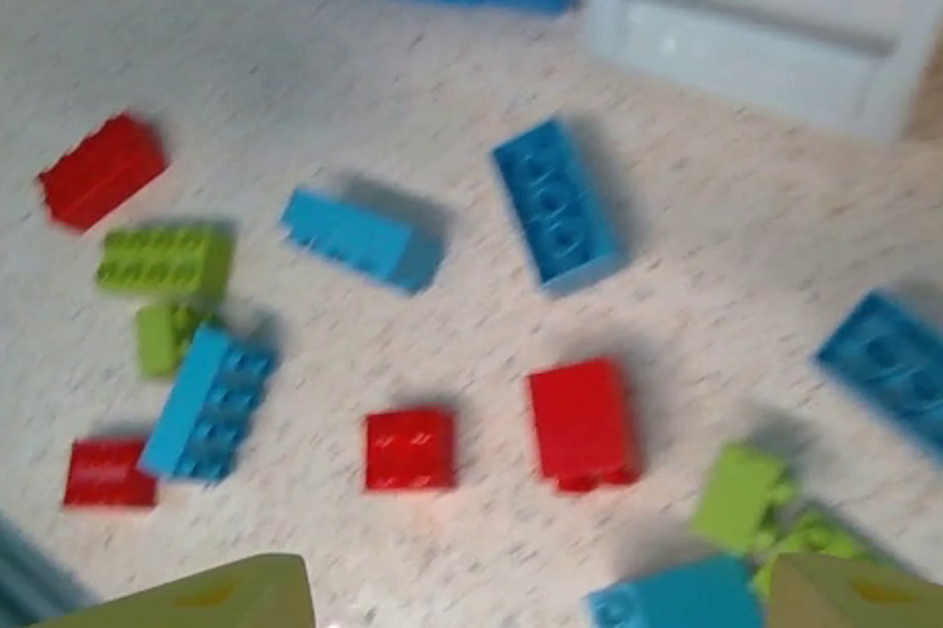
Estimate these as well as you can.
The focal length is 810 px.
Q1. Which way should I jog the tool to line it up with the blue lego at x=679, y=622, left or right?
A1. right

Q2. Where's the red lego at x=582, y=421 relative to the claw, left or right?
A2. Right!

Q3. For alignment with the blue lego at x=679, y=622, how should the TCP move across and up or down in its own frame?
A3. Shift 4.5 cm right and 12.9 cm down.

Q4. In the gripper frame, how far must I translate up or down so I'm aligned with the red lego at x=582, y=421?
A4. Go 8.8 cm down.

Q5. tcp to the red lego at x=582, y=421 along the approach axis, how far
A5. Looks like 15.9 cm.

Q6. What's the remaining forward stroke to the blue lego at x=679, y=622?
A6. About 11.0 cm along the axis.

